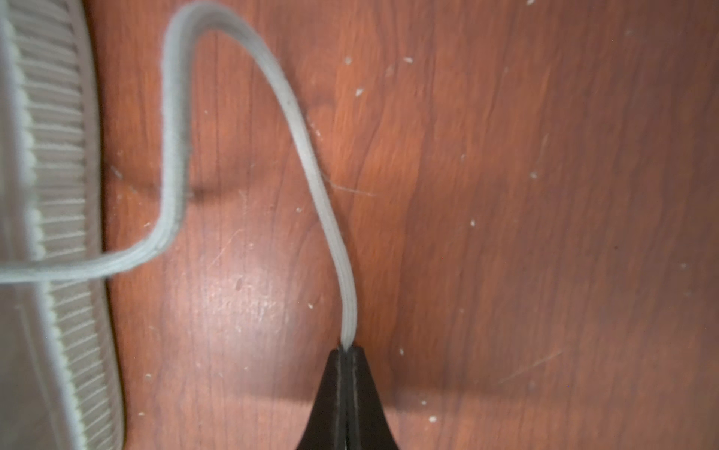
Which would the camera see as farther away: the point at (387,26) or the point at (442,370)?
The point at (442,370), it's more distant.

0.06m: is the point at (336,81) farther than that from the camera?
Yes.

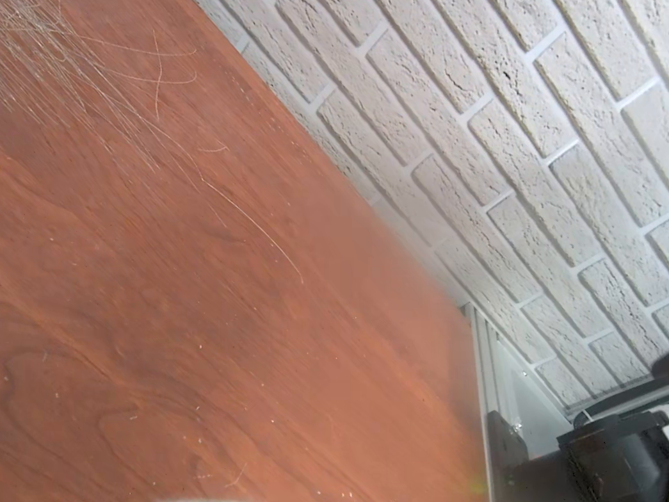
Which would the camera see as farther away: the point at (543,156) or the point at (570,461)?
The point at (543,156), it's more distant.

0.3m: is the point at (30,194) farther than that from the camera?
No.

